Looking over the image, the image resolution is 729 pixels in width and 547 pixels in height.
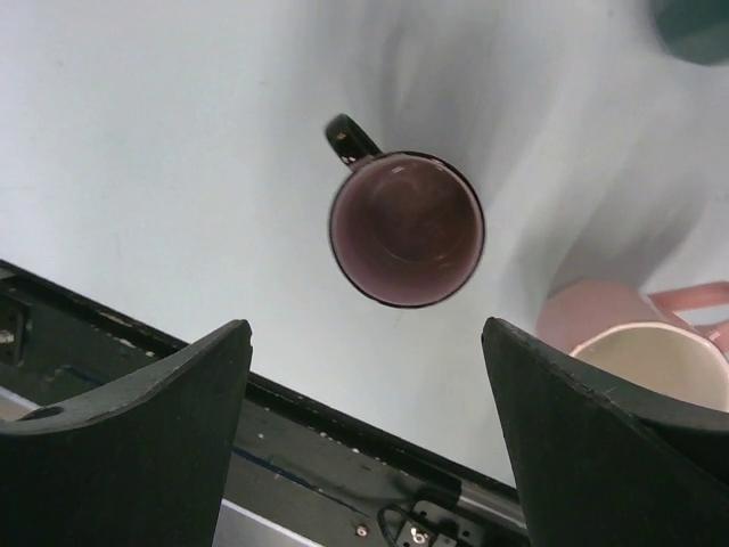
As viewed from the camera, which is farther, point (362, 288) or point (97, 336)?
point (97, 336)

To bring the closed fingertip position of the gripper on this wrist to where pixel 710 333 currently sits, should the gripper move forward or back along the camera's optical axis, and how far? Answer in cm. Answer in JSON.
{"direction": "forward", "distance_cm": 6.7}

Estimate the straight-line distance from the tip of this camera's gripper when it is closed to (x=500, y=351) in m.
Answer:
0.044

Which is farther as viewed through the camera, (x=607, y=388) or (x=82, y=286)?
(x=82, y=286)

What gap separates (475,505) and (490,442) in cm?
6.5

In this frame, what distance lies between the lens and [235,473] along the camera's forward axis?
1.405ft

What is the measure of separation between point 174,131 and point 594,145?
311 millimetres

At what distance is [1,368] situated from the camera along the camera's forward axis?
454mm

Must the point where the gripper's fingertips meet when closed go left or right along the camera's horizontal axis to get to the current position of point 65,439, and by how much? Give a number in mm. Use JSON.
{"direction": "left", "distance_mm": 40}

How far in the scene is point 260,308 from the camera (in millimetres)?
379

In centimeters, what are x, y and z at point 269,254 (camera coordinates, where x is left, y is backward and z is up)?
(8.2, -36.4, 1.8)

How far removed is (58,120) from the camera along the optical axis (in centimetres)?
37.1

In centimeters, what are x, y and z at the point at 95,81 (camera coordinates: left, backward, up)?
(22.2, -35.5, 15.7)

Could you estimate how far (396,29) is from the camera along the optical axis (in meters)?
0.299

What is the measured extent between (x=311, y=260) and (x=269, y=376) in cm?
11.8

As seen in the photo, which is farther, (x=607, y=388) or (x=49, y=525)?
(x=607, y=388)

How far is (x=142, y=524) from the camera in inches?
3.18

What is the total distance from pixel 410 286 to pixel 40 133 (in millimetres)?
348

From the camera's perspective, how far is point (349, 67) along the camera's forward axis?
312mm

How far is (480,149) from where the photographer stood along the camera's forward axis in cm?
30.8

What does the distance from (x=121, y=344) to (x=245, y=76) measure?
0.888 ft

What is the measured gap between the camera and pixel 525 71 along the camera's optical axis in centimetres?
28.9

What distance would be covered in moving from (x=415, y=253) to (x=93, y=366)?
1.101ft

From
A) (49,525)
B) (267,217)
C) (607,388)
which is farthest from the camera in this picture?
(267,217)

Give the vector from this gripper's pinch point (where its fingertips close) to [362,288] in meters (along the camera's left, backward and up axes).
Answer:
(0.003, -0.112, 0.010)

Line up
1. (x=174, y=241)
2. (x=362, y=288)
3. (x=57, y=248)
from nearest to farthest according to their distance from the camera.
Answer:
(x=362, y=288) → (x=174, y=241) → (x=57, y=248)

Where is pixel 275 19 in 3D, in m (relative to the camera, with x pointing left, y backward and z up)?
(0.067, -0.314, 0.182)
